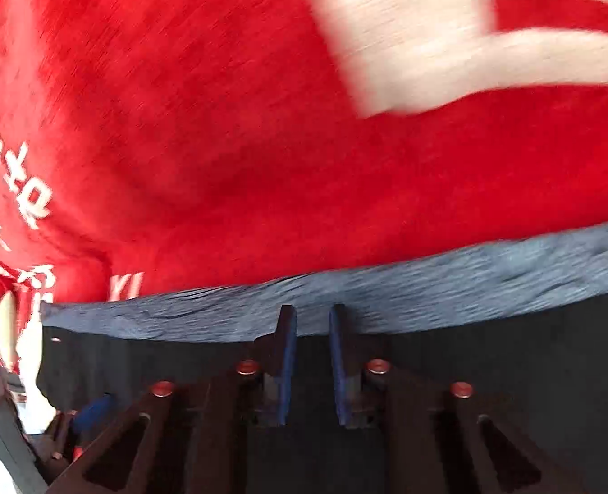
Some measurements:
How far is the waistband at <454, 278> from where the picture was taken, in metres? roughly 0.121 metres
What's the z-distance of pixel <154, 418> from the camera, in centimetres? roughly 5.9 centimetres
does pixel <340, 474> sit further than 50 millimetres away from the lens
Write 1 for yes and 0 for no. 1
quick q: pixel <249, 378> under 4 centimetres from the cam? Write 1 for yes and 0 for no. 0
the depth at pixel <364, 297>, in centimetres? roughly 13.5 centimetres
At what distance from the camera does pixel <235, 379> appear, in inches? roughly 3.2 inches
